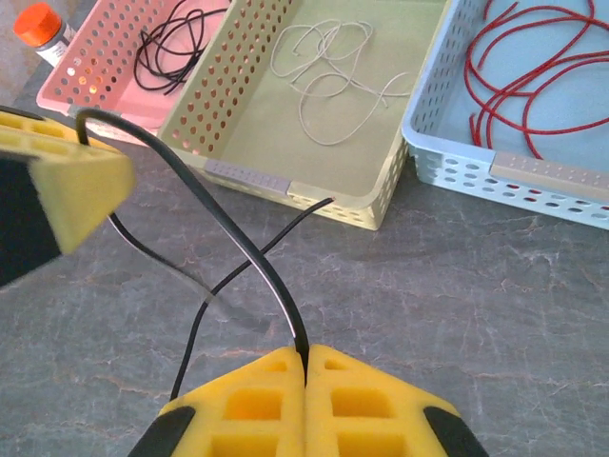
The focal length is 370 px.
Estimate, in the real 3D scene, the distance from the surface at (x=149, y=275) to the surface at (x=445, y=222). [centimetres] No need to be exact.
29 centimetres
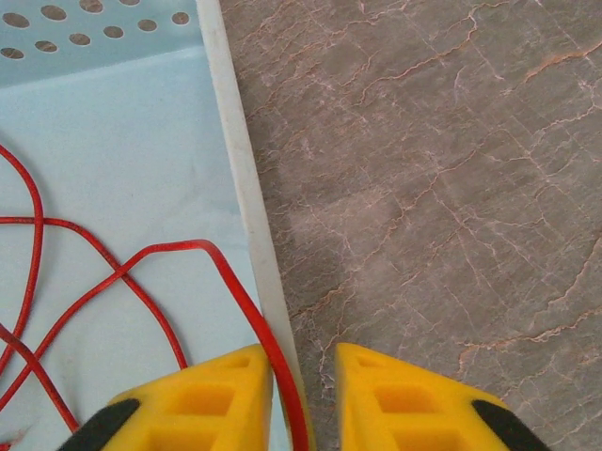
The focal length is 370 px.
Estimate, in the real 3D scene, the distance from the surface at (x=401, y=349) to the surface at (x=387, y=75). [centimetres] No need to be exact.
13 centimetres
